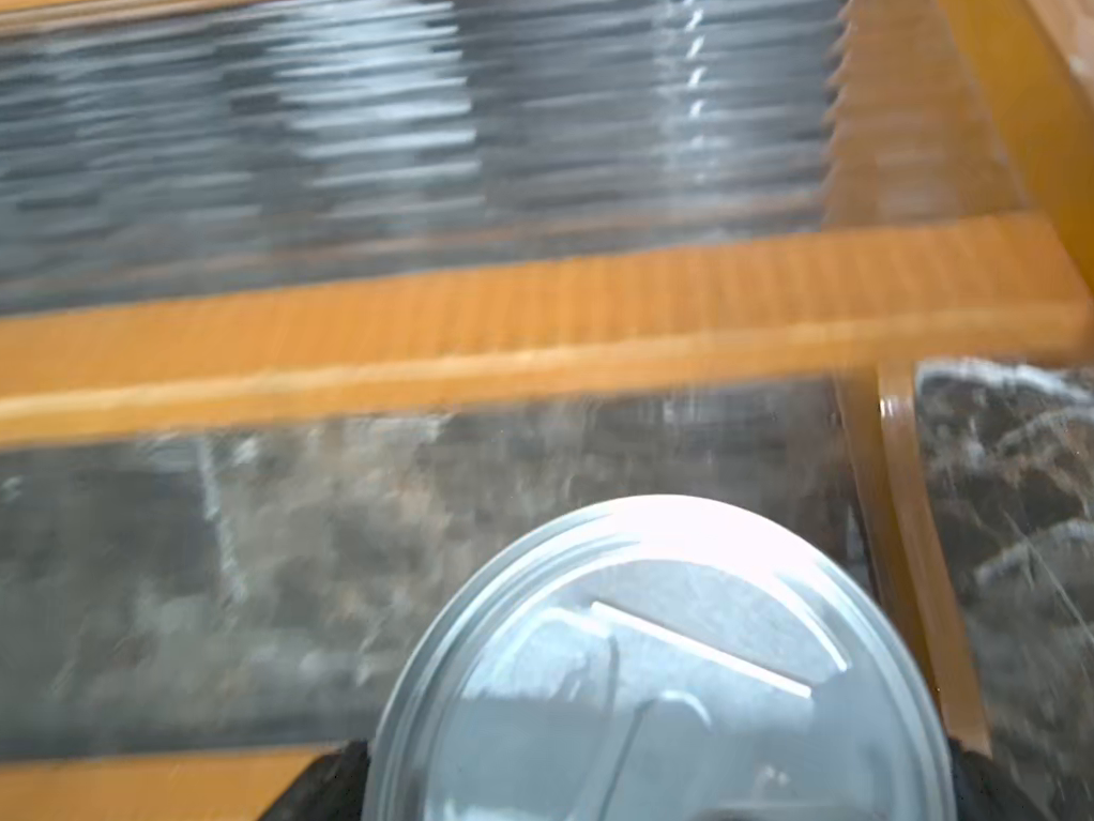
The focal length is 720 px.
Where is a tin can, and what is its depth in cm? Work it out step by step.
Position in the image: (661, 800)
Opposite edges: (375, 745), (946, 745)
Span in pixels = 946 - 375 = 571 px
Real span ~ 7.2 cm
Depth = focal length * real span / span in pixels = 720 * 7.2 / 571 = 9.1 cm
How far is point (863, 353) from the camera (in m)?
0.106
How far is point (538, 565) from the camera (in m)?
0.101
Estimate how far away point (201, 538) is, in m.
0.277
